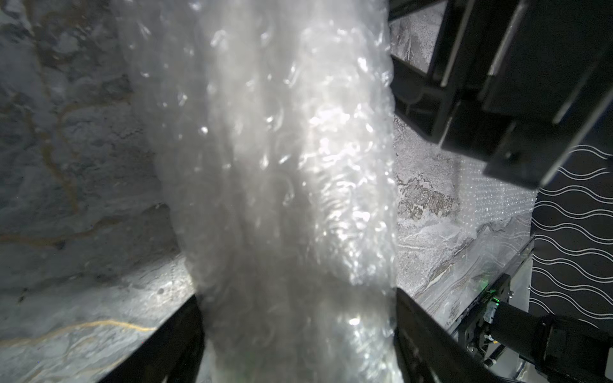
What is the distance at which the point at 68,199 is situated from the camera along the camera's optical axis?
9.4cm

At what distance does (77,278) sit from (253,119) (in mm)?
114

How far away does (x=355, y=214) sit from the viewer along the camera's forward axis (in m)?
0.069

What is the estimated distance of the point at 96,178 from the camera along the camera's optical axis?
3.84 inches

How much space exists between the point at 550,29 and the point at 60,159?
0.190 meters

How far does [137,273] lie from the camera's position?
109 millimetres

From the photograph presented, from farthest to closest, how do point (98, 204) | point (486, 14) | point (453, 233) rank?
point (453, 233) > point (98, 204) > point (486, 14)

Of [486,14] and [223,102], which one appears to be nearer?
[223,102]

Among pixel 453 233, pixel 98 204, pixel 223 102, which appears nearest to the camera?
pixel 223 102

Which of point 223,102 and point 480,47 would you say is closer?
point 223,102

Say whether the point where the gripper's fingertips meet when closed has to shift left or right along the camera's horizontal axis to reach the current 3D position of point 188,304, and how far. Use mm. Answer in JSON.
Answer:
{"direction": "left", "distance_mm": 45}

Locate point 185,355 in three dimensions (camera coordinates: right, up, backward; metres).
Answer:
(-0.042, -0.058, -0.076)

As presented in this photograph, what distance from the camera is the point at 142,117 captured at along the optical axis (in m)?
0.103

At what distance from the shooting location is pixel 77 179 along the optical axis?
0.309 ft

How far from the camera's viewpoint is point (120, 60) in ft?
0.319

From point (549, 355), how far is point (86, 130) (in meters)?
0.571

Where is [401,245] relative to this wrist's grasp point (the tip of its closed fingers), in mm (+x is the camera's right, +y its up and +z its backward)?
(105, -12, -133)

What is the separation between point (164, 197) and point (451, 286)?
0.370 meters

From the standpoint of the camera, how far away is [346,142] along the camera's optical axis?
0.064 m

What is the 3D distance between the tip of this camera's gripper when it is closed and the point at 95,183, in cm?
10.7

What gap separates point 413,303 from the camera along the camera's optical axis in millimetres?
84

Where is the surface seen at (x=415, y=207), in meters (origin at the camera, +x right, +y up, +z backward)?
(0.124, -0.025, -0.235)

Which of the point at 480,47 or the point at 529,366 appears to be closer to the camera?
the point at 480,47

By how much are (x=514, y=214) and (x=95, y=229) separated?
0.615m

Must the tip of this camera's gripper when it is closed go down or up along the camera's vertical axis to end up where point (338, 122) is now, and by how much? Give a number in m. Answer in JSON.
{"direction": "up", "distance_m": 0.067}

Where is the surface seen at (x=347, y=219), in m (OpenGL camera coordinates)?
(0.014, -0.011, -0.068)

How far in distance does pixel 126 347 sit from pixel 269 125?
0.135 metres
